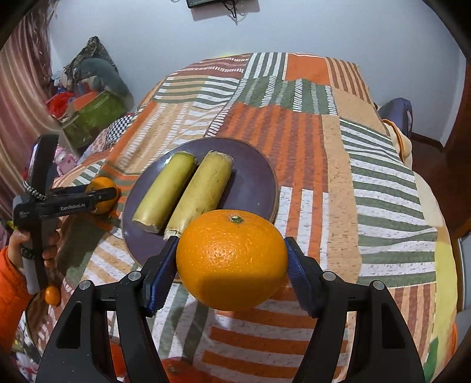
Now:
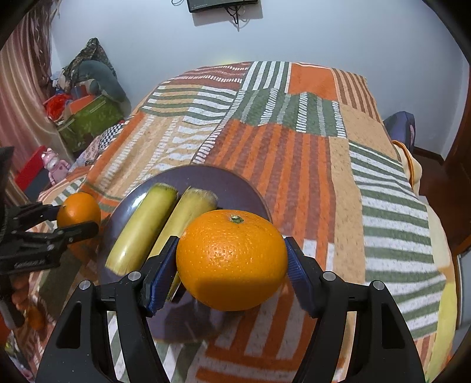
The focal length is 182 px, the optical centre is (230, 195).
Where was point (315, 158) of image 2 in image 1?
[309, 131]
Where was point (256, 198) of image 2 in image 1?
[261, 157]
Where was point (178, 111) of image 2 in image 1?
[188, 98]
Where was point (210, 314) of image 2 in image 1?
hidden
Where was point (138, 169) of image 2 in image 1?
[154, 149]
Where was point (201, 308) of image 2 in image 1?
hidden
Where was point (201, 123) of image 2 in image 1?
[210, 107]
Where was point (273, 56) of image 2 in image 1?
[271, 48]
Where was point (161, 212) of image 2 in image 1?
[183, 173]
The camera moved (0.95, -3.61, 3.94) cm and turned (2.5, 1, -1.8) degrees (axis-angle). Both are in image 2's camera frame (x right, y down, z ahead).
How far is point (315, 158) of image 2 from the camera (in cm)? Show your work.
In image 1: (309, 131)
Lens distortion: too large to triangulate
Depth ≈ 22.5 cm
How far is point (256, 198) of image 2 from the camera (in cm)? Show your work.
In image 1: (261, 157)
Lens distortion: small
With the camera's turn undone = (261, 157) rotated by (-2.5, -1, 1.8) degrees = (259, 166)
Shift in y = 166 − 198 = -32 px
Pixels from centre = 166 − 195 = -29 px
Depth = (focal length × move down − pixels from centre × move ahead) / shift = (182 × (-3.61) − (-29) × 3.94) / (-32) = (-657.02 − (-114.26)) / (-32) = -542.76 / (-32) = 17.0 cm
